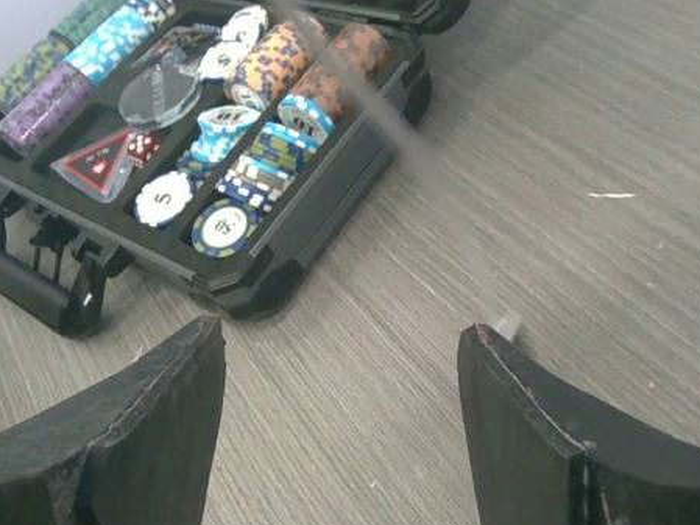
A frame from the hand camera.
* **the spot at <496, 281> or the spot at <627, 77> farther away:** the spot at <627, 77>
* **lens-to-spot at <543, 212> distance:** 38.3 centimetres
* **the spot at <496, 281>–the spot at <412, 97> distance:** 13.5 centimetres
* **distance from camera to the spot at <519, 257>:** 37.0 centimetres
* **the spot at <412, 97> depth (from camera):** 42.6 centimetres
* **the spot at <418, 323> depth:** 36.6 centimetres
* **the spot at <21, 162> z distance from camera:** 46.7 centimetres
